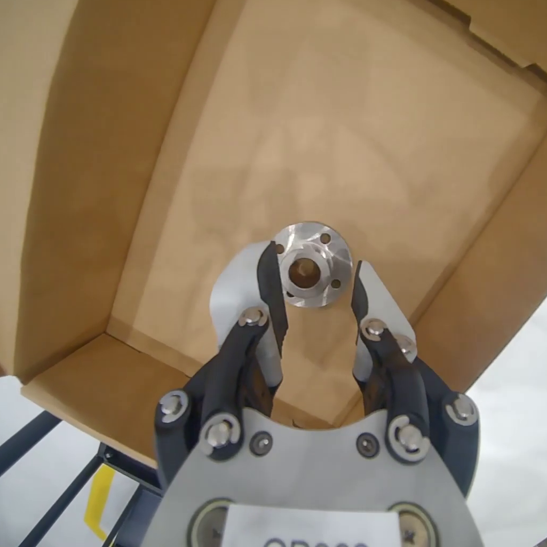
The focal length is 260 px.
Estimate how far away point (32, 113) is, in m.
0.09
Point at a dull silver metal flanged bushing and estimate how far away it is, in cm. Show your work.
Position in the image: (314, 258)
Opposite edges: (308, 222), (322, 306)
Span in the image = √((322 - 308)² + (306 - 222)²) = 85 px
Physical span ≈ 5.4 cm
Distance from the camera = focal length × physical span / span in the image = 260 × 5.4 / 85 = 16.5 cm
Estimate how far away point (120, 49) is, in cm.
10.1
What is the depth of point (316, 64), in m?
0.14
